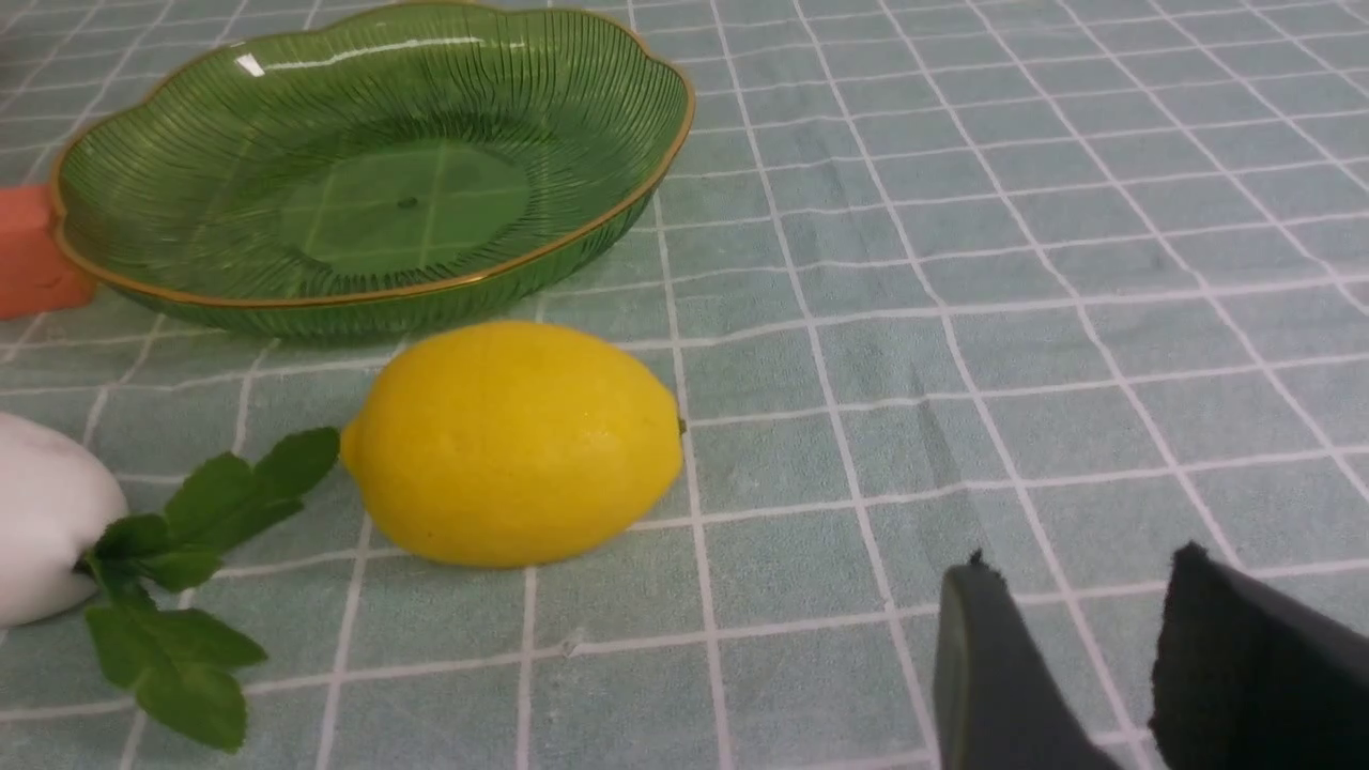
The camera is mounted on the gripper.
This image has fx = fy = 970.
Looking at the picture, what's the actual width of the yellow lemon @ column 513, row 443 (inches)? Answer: About 3.5 inches, judging by the image.
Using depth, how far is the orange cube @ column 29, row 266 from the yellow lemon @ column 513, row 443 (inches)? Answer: Estimated: 9.8 inches.
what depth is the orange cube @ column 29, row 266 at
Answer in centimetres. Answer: Maybe 36.2 centimetres.
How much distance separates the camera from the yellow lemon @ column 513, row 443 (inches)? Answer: I'd estimate 9.2 inches.
